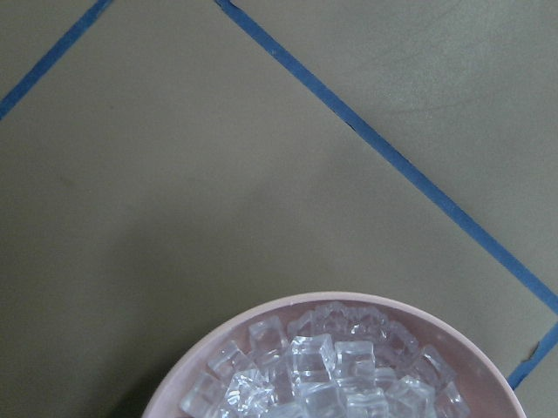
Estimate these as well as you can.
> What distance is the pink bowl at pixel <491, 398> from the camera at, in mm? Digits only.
210
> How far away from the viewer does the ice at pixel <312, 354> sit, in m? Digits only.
0.235
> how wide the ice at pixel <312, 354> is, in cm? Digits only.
2.6
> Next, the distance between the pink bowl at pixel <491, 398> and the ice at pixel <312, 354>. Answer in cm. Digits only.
9.6
